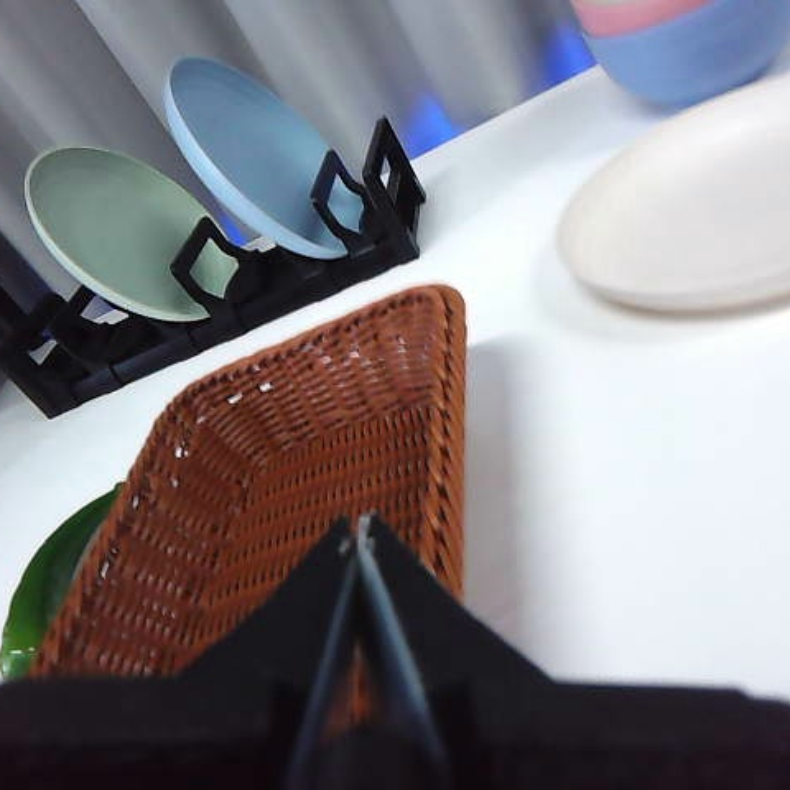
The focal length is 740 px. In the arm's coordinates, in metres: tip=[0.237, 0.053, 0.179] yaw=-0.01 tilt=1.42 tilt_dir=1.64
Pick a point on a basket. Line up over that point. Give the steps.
Basket: at (339, 420)
Going straight down, the gripper lands: below the picture
Gap right in the picture ~ -0.078 m
Gap up in the picture ~ 0.273 m
Picture right, in the arm's axes = (cos(yaw), sin(yaw)) = (cos(-0.01), sin(-0.01)) = (1.000, -0.010)
Picture up, in the arm's axes = (-sin(yaw), cos(yaw)) = (0.010, 1.000)
Move = gap right * picture right + gap up * picture up = -0.078 * (1.000, -0.010) + 0.273 * (0.010, 1.000) = (-0.075, 0.274) m
New position = tip + move = (0.237, 0.053) + (-0.075, 0.274) = (0.162, 0.327) m
Distance to move = sqrt((-0.075)**2 + 0.274**2) = 0.284 m
Lined up already (within 0.02 m)? 0.284 >= 0.02, so no
